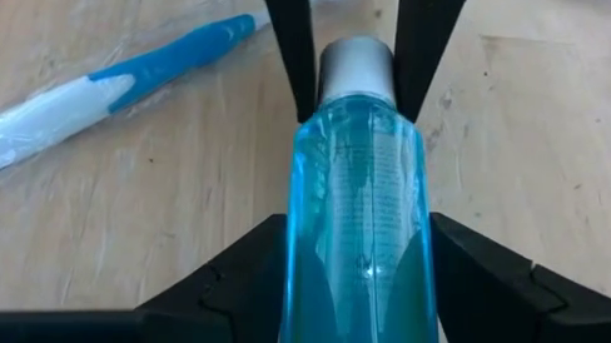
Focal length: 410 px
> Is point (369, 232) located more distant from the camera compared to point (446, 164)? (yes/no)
No.
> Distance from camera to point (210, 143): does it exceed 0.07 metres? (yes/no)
Yes.
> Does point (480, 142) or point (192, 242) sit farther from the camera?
point (480, 142)
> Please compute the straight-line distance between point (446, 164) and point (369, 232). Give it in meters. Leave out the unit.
0.065
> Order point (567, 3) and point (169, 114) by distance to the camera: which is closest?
point (169, 114)
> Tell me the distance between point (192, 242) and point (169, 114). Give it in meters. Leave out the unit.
0.044
